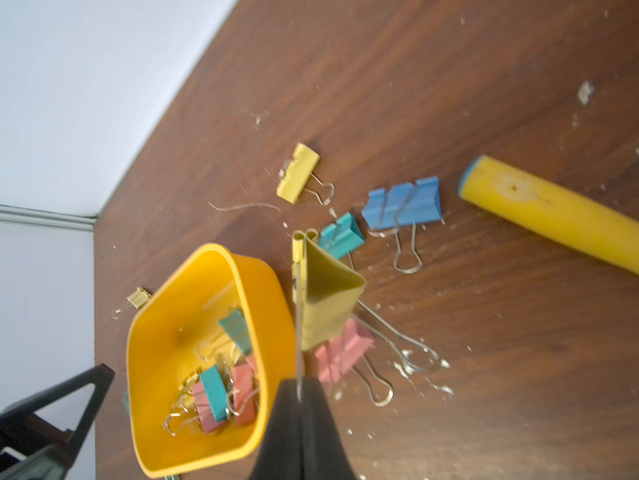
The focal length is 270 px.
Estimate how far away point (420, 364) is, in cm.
18.5
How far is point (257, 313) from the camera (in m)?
0.216
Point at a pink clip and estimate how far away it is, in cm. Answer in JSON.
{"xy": [359, 341], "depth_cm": 19.8}
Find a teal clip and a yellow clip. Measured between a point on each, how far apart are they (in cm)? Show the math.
Teal clip: at (340, 239), depth ≈ 22.0 cm
Yellow clip: at (297, 169), depth ≈ 26.2 cm
Gap in the image plane ≈ 7.2 cm
Depth gap = 26.2 − 22.0 = 4.2 cm
Total distance = √(gap in the image plane² + depth gap²) = √(7.2² + 4.2²) = 8.3 cm
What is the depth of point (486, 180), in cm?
15.3
